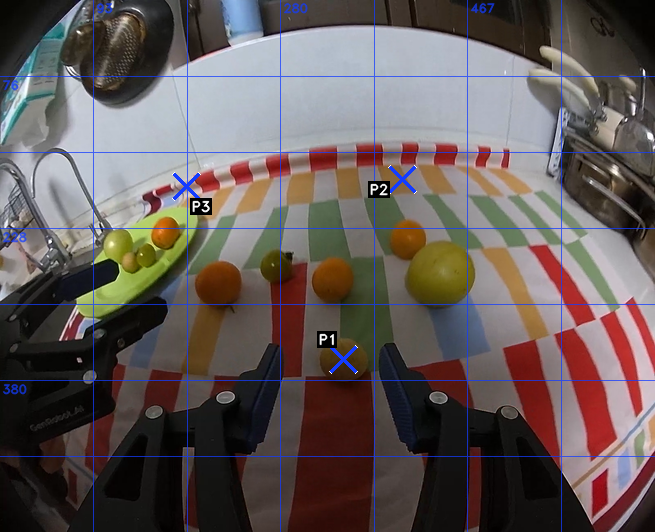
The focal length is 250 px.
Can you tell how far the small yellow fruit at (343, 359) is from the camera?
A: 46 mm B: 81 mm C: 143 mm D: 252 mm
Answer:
C
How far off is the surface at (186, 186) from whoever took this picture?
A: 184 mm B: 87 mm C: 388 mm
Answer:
C
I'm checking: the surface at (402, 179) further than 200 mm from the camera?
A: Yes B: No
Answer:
A
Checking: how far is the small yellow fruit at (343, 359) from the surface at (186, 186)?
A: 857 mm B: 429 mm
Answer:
B
